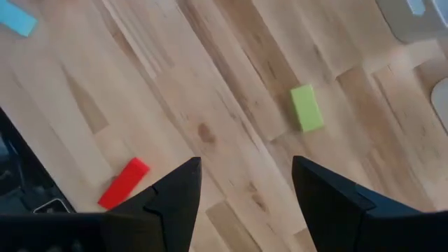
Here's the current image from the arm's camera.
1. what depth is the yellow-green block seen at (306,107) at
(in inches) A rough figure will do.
12 in
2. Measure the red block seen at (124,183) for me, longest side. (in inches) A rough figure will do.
4 in
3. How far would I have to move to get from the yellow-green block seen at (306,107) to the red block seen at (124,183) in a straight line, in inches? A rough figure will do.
11 in
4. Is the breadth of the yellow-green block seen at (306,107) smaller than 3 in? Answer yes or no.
yes
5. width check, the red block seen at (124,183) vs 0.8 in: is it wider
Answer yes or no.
yes
